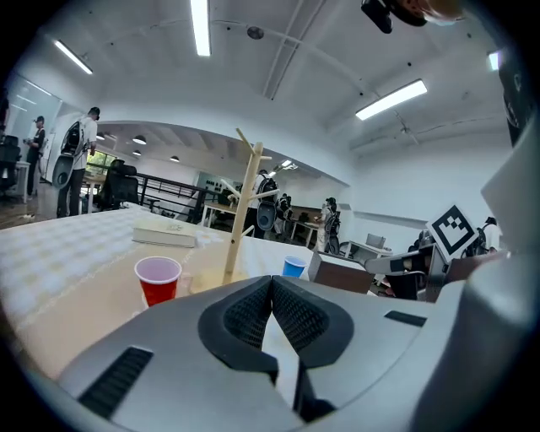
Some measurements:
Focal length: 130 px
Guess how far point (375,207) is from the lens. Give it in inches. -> approx. 113.3 inches
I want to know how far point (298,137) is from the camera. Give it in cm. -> approx. 303.0 centimetres
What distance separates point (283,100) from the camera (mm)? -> approx. 2729 millimetres
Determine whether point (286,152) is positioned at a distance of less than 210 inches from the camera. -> yes
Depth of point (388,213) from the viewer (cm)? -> approx. 251.4 centimetres
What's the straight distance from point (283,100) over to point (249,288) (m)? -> approx. 4.053 metres
